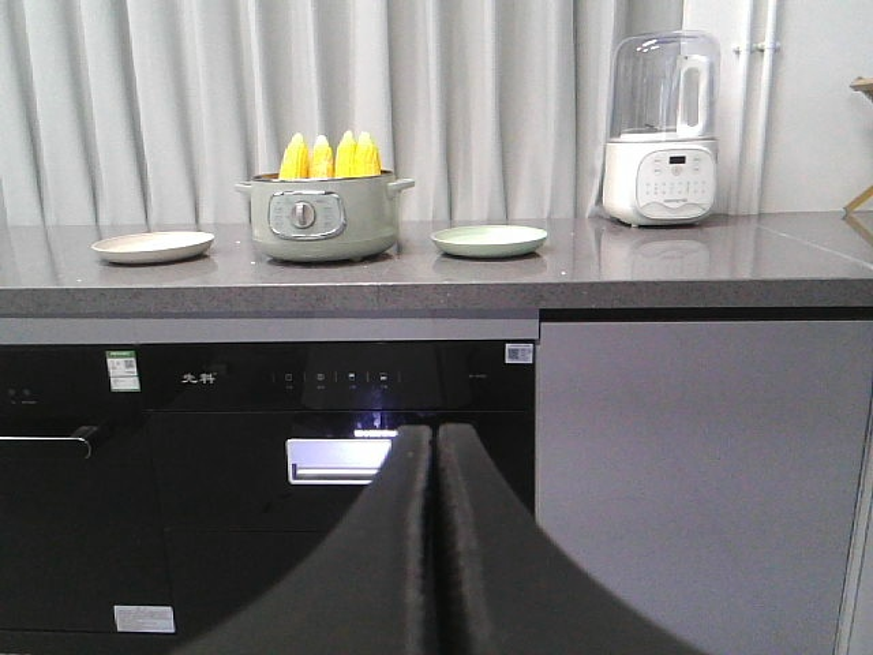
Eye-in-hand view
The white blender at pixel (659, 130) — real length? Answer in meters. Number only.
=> 0.359
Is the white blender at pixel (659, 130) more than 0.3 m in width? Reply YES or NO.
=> NO.
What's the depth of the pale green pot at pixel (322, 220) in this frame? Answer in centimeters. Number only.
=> 101.9
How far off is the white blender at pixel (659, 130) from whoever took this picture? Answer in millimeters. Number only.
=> 1348
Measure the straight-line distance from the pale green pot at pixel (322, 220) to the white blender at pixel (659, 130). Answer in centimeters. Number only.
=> 72.8
